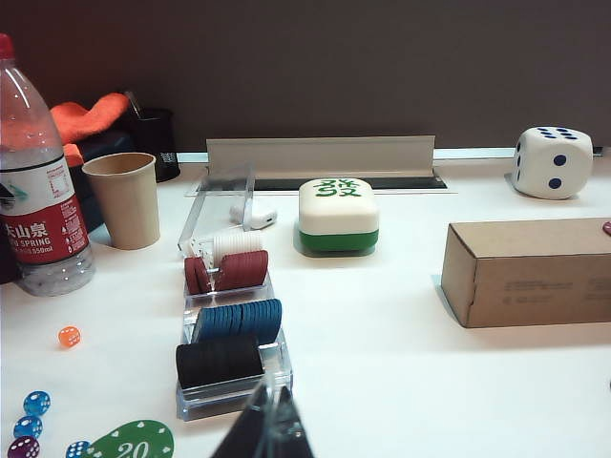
Point to the paper cup, then give the depth in metres.
x=122, y=199, 0.463m
What is the distance between the spot at x=531, y=411 and the spot at x=554, y=236, measured point to point in metres? Use a full sentence.
The direct distance between the spot at x=531, y=411 and the spot at x=554, y=236 works out to 0.149m.
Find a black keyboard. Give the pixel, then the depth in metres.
I can't see the black keyboard here.
